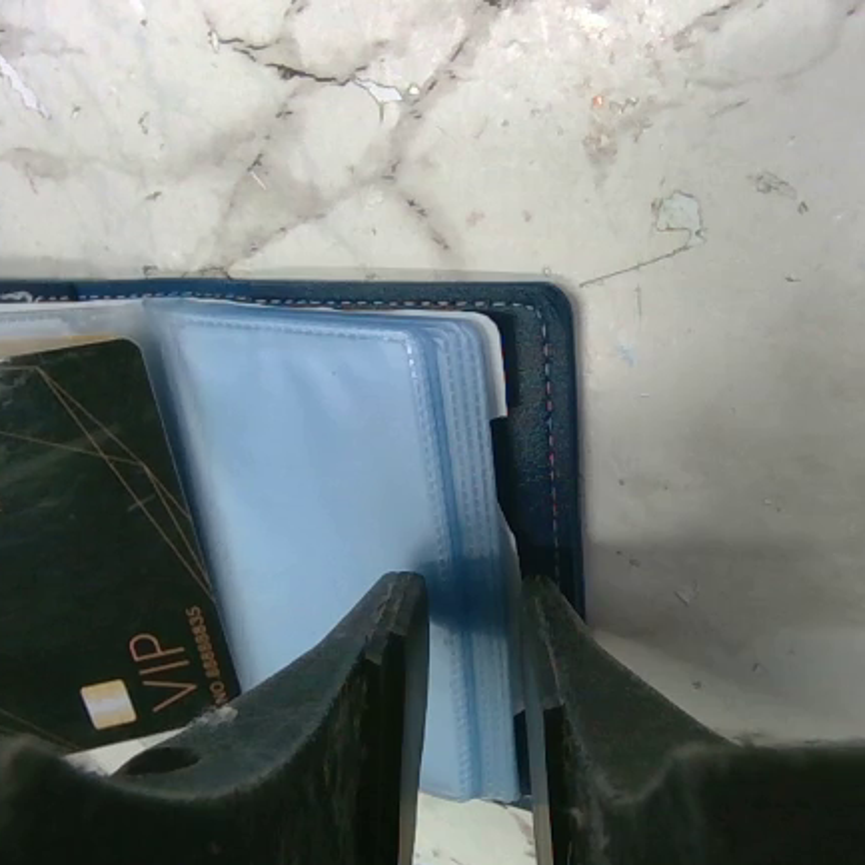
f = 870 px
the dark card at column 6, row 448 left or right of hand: left
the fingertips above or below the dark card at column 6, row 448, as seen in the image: below
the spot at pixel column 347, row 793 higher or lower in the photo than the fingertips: lower
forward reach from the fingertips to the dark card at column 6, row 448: 2.4 centimetres
